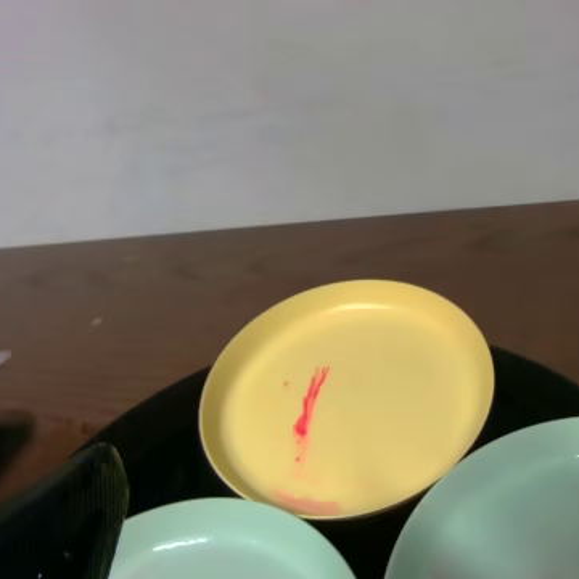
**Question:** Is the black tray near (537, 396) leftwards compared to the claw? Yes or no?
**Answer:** no

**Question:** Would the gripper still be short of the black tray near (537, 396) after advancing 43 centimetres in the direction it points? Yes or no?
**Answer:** no

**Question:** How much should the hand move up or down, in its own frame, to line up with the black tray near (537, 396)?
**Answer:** 12.2 centimetres down

